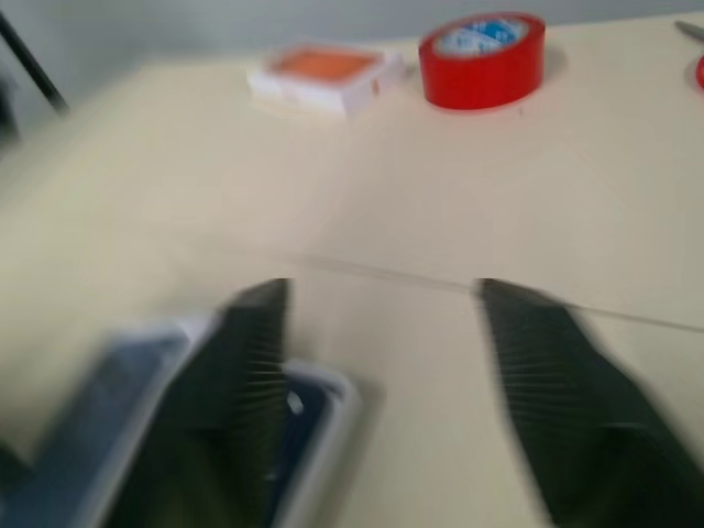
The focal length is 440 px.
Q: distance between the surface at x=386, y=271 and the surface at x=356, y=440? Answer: The distance is about 4.3 inches.
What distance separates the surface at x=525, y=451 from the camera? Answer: 3.0 inches.
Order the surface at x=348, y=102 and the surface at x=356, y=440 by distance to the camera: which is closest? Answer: That would be the surface at x=356, y=440.
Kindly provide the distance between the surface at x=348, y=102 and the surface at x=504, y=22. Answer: I get 6.3 inches.
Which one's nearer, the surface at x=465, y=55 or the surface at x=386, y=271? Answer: The surface at x=386, y=271 is closer to the camera.
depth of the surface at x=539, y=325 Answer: It's 2.9 inches away.
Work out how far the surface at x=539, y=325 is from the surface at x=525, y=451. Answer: Close to 0.9 inches.
